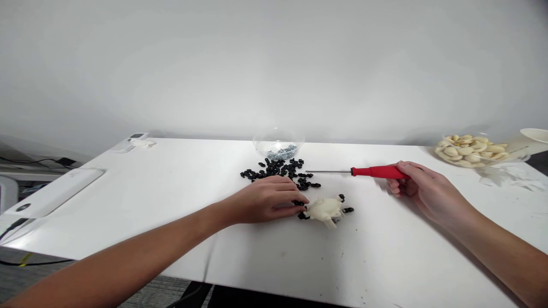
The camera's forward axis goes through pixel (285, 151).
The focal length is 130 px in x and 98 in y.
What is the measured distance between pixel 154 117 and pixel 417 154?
0.94 m

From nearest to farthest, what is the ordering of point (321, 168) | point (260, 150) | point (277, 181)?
point (277, 181), point (321, 168), point (260, 150)

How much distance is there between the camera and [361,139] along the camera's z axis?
433 mm

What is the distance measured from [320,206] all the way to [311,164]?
0.472ft

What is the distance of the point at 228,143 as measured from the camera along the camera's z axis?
1.426 feet

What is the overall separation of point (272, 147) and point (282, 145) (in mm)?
31

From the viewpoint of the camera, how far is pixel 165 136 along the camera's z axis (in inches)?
22.34

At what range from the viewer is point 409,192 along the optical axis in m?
0.28

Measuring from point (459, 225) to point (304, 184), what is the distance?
24.1 centimetres

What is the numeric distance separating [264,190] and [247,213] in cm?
5.4

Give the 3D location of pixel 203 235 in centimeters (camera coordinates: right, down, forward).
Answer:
(-12.9, 17.5, 21.2)

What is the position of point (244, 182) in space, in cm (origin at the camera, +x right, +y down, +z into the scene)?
(-10.0, 9.8, 32.7)

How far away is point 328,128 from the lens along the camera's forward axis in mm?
421

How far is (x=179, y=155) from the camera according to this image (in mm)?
414

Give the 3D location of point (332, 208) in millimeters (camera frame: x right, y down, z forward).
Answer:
(79, 125, 226)

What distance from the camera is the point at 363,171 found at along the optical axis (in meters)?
0.27

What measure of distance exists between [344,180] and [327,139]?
0.18 metres

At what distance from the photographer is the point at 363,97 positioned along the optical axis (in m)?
0.37

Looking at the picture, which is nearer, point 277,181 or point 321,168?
point 277,181

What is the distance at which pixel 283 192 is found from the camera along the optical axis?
0.22 metres

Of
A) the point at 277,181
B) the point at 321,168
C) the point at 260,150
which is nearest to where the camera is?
the point at 277,181

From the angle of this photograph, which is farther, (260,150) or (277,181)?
(260,150)
